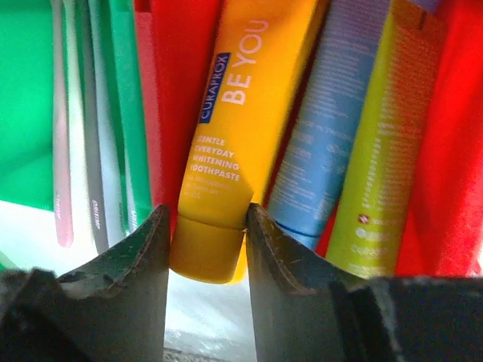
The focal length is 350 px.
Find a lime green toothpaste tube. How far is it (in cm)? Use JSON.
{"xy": [364, 245], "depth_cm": 13.4}
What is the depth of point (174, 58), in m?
0.13
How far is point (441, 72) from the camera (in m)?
0.13
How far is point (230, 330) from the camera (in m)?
0.28
